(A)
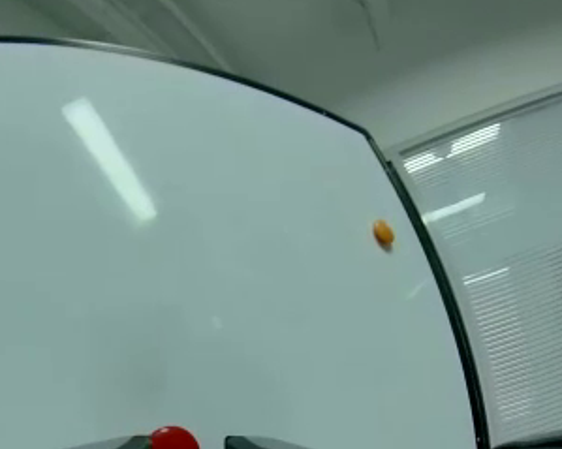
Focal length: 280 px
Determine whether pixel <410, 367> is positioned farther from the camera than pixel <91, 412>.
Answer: yes
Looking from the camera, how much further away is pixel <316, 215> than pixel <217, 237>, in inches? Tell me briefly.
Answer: Around 3.4 inches, I think.
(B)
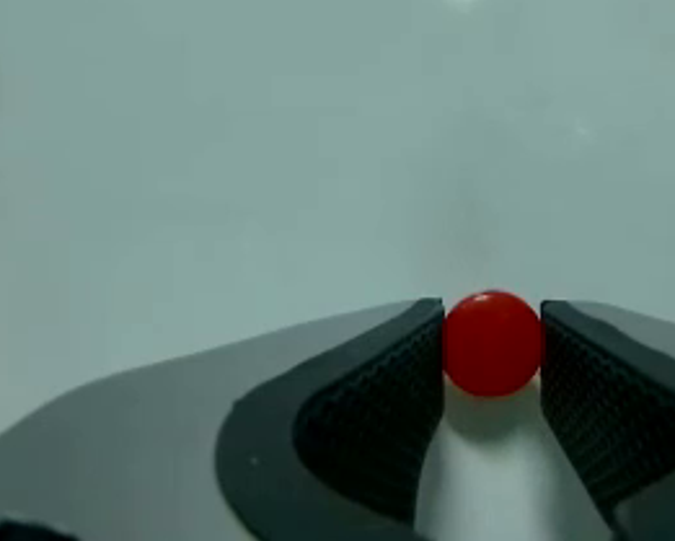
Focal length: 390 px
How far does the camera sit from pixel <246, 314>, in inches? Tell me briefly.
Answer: 5.7 inches from the camera.
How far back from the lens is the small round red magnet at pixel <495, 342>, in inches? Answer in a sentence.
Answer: It's about 4.2 inches away.
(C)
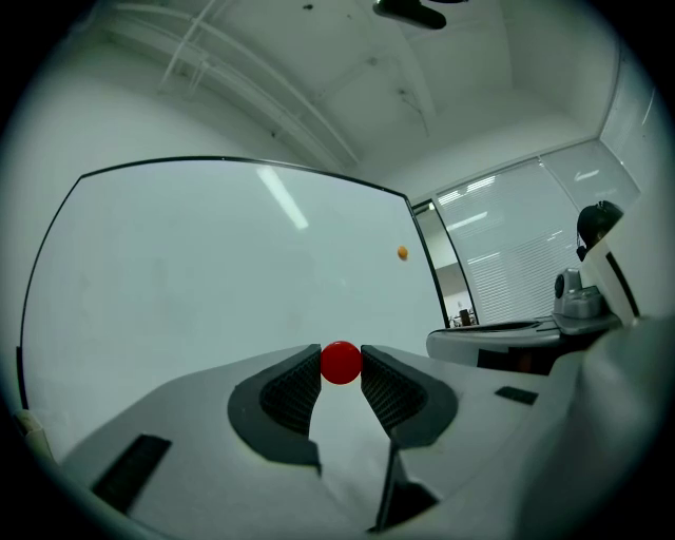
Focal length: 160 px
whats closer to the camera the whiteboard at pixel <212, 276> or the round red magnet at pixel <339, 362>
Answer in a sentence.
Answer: That's the round red magnet.
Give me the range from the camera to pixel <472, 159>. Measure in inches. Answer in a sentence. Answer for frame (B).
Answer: The camera is 5.0 inches from pixel <472, 159>.
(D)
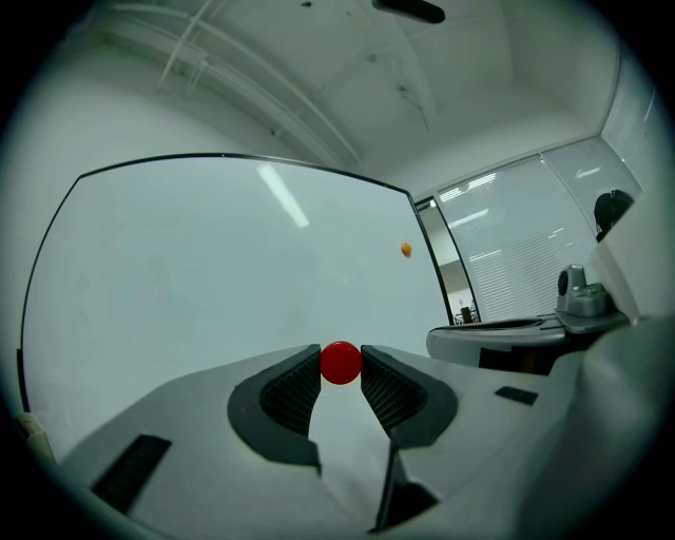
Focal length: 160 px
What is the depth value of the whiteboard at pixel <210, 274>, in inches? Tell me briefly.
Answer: 8.0 inches or so.
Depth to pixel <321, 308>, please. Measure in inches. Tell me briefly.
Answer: 9.8 inches.
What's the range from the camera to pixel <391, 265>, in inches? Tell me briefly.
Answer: Looks like 13.3 inches.
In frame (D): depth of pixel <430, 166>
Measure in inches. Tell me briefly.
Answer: Estimated at 58.9 inches.
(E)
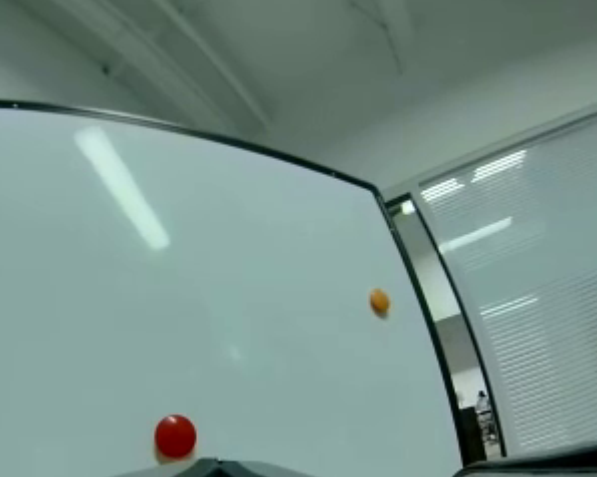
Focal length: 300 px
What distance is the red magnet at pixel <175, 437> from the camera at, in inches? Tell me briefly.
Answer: Somewhere near 6.4 inches.
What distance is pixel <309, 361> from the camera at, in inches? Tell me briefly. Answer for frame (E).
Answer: Estimated at 10.6 inches.
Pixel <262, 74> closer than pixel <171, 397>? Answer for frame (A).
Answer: no
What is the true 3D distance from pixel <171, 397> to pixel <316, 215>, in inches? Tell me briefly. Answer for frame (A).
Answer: 8.3 inches
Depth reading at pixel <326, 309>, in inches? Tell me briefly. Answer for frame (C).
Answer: 10.2 inches, roughly.
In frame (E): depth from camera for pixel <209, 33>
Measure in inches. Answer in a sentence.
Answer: It's 76.0 inches away.
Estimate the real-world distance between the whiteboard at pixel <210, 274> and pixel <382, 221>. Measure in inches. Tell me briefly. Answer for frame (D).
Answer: Around 14.8 inches.
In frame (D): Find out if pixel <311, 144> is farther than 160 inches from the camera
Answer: no
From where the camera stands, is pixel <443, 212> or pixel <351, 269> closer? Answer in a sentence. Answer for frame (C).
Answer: It's pixel <351, 269>.
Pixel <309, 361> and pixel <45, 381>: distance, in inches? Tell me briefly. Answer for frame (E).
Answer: 8.8 inches
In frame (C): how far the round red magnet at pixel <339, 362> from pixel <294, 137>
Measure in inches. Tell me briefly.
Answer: 94.6 inches
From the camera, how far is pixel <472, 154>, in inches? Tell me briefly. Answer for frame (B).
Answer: Depth: 5.0 inches.
